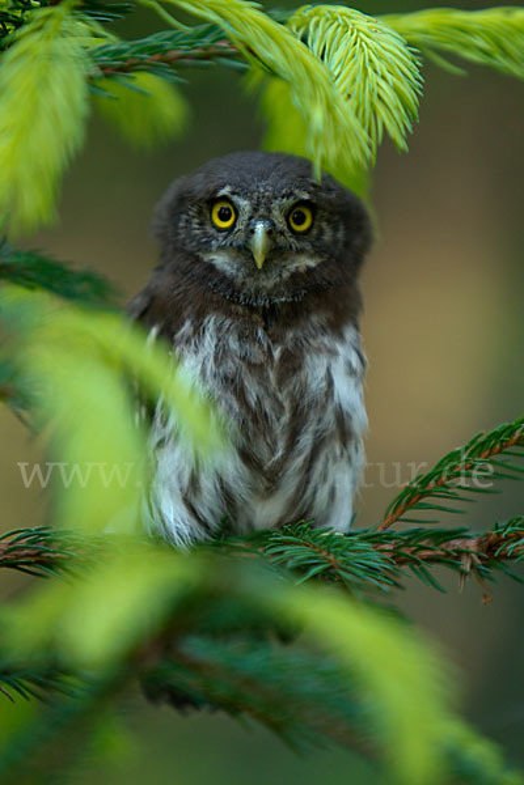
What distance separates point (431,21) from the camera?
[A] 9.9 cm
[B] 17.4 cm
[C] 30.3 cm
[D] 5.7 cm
[C] 30.3 cm
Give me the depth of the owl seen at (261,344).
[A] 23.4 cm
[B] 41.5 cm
[B] 41.5 cm
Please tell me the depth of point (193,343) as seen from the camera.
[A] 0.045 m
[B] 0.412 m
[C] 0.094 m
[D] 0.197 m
[B] 0.412 m
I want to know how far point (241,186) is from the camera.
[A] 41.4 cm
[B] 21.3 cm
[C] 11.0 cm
[A] 41.4 cm
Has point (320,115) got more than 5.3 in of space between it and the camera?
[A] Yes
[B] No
[A] Yes
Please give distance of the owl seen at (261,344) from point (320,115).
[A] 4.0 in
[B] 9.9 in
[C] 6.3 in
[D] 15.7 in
[C] 6.3 in
